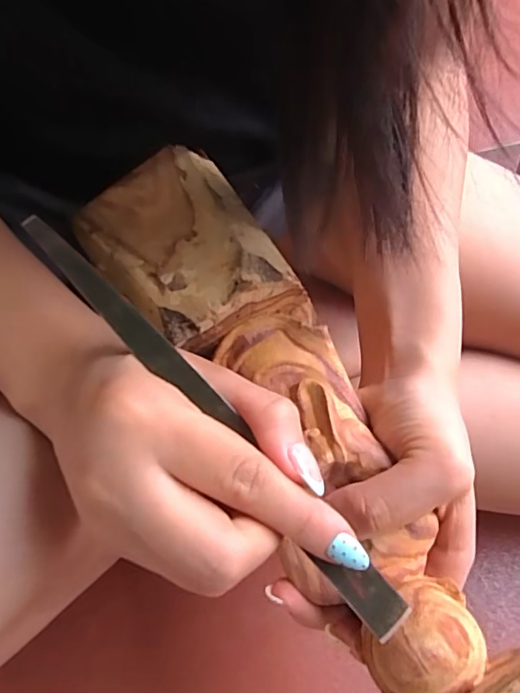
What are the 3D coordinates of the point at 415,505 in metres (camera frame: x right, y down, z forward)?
(0.058, 0.059, 0.189)

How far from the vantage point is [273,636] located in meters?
0.332

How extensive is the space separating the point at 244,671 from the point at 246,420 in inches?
9.09

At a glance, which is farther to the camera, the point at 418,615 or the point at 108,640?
the point at 108,640

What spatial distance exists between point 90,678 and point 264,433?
248 millimetres

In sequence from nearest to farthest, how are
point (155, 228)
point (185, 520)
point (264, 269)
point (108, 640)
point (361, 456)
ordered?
point (185, 520) < point (361, 456) < point (264, 269) < point (155, 228) < point (108, 640)

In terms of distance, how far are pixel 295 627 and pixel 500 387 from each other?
0.203 metres

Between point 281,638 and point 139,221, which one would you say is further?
point 281,638

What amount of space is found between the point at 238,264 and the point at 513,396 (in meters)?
0.186

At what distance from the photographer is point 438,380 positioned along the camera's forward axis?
229 millimetres

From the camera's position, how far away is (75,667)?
0.315m

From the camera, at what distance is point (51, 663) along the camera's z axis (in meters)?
0.313

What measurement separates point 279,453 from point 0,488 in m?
0.121

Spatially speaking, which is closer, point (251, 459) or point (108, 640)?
point (251, 459)

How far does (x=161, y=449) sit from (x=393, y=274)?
0.159 m

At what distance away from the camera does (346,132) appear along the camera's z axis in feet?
0.986

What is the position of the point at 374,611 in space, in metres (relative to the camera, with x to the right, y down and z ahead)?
(0.039, 0.090, 0.173)

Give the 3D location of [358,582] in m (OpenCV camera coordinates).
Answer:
(0.034, 0.081, 0.174)

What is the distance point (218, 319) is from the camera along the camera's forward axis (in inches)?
9.07

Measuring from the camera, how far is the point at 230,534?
6.15 inches

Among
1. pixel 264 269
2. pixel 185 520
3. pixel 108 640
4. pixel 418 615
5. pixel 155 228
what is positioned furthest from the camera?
pixel 108 640

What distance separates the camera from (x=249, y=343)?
23.6cm

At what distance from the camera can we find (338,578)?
0.173 meters
